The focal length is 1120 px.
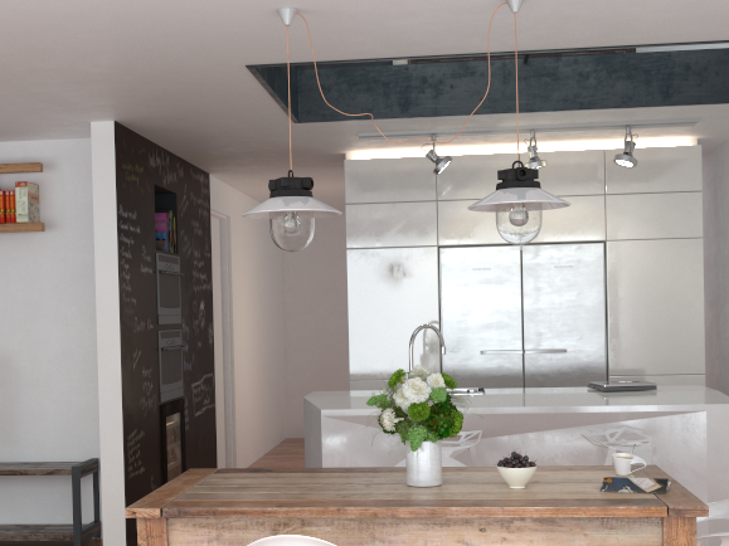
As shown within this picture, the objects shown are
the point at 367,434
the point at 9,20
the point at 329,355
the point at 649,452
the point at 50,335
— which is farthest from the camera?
the point at 329,355

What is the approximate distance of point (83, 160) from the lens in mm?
6948

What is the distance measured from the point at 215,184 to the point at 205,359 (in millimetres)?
1512

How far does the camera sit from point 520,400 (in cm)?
596

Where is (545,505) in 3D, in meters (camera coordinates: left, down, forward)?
(-0.59, 0.75, 3.60)

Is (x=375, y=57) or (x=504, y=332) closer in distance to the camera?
(x=375, y=57)

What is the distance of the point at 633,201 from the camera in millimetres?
7626

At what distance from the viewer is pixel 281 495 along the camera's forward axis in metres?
3.90

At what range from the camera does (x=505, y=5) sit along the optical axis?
4.26m

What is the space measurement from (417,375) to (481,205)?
0.68 meters

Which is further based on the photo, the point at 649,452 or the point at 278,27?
the point at 649,452

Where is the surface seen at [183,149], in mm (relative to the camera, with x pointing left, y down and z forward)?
(1218, -830, 7517)

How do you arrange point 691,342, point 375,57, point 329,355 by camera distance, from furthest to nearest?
point 329,355
point 691,342
point 375,57

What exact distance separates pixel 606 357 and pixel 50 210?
12.5 feet

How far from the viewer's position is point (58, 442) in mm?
6901

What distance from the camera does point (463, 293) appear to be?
771cm

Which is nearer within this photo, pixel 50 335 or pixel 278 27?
pixel 278 27

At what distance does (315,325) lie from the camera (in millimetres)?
12404

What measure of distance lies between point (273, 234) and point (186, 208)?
13.3 ft

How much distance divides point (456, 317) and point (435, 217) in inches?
27.9

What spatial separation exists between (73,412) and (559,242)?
3.42 metres

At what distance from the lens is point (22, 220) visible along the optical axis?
6764 mm

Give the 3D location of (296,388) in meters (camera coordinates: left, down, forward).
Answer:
(0.76, 1.29, 12.39)
